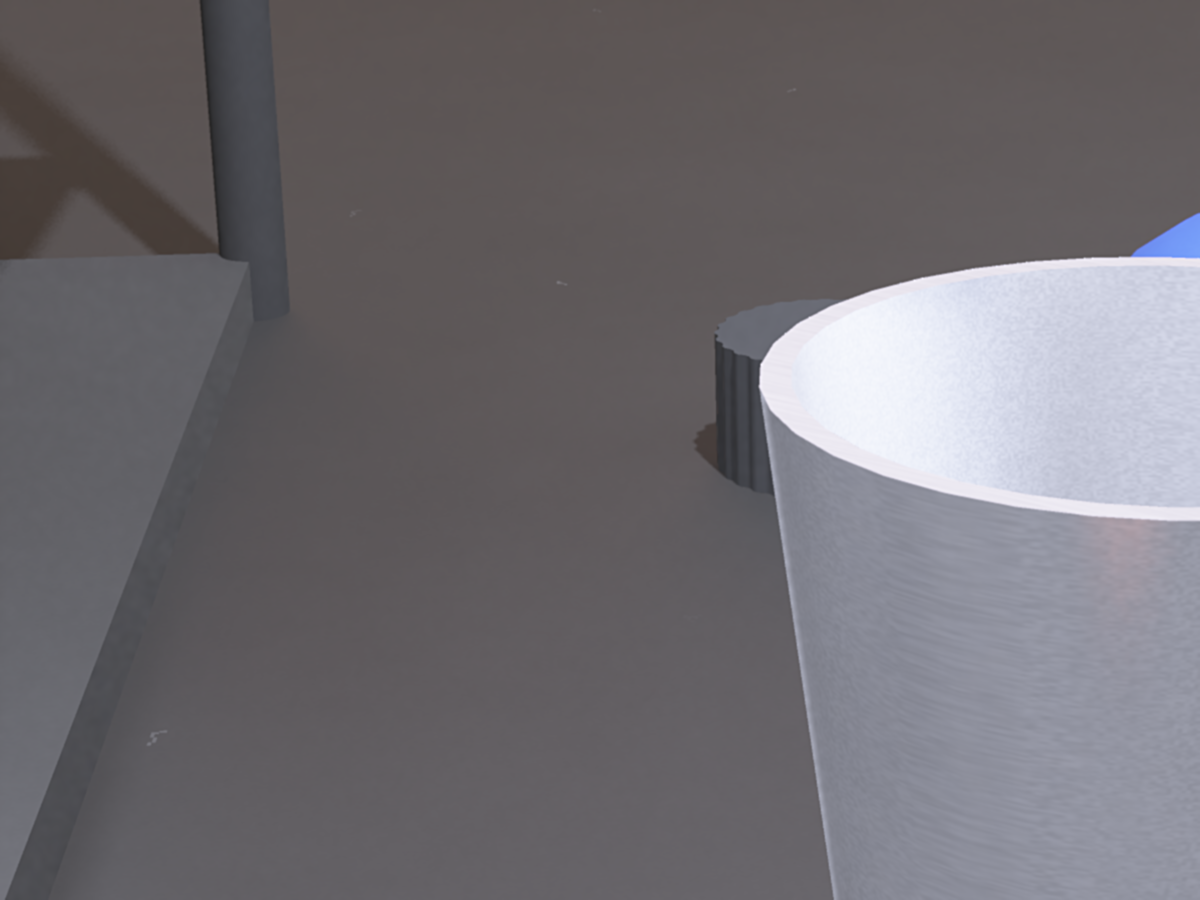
- I'd like to know the distance between pixel (8, 399) and pixel (999, 878). Report lengths in centimetres. Number only.
= 30.8
- I'd like to know the distance between pixel (473, 640) and pixel (872, 717). Report lengths in centimetres. Number only.
= 19.4
- I'd like to know the distance between pixel (771, 152) and pixel (1110, 574). Report lengths in centimetres. Number only.
= 49.4
- Tell me the distance between the camera and pixel (771, 152). Report lengths in centimetres. Number only.
= 74.1
- Camera distance of pixel (473, 640), in centimetres? Number only.
= 46.6
- How far away does pixel (872, 717) sit from the point where this was shot, in centimetres? Number only.
= 27.7
- Say the depth of pixel (8, 399). Report lengths in centimetres. Number only.
= 54.2
- Estimate depth: pixel (999, 878). Report lengths in centimetres. Number only.
= 27.3
